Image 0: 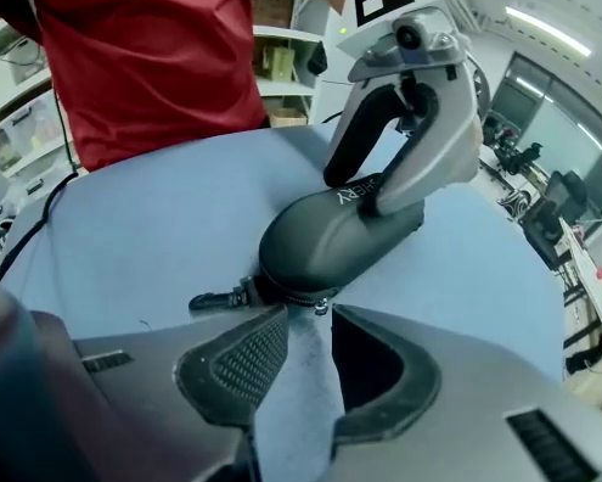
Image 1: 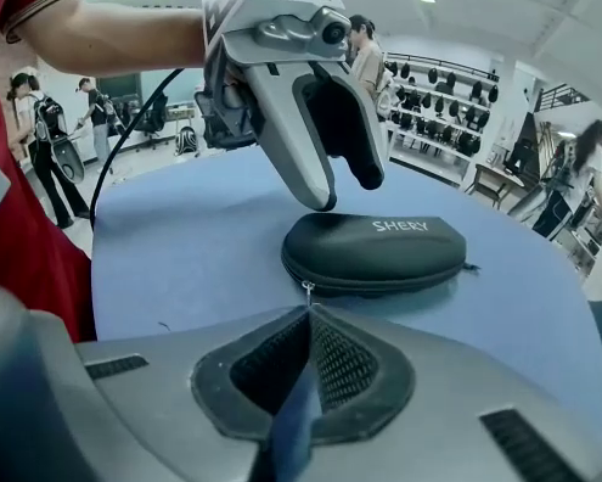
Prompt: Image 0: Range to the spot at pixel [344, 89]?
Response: It's about 147.5 cm away.

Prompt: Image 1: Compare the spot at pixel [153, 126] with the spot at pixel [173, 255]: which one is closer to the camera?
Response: The spot at pixel [173, 255].

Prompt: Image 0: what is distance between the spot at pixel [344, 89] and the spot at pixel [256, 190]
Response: ~201.7 cm

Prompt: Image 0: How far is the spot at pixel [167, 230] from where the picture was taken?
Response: That's 16.2 cm.

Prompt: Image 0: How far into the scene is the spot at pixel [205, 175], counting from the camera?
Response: I'd estimate 21.4 cm.

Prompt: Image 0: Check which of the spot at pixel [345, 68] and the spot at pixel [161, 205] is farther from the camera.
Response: The farther one is the spot at pixel [345, 68].

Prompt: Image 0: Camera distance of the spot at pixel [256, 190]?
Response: Around 21.0 cm.

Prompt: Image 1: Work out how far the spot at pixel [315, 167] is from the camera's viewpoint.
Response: That's 9.3 cm.

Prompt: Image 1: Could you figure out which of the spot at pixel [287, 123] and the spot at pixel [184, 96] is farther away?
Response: The spot at pixel [184, 96] is further.

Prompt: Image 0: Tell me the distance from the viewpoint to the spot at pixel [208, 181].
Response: The camera is 20.8 cm from the spot at pixel [208, 181].

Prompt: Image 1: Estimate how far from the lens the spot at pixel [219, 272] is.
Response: About 16.8 cm from the camera.

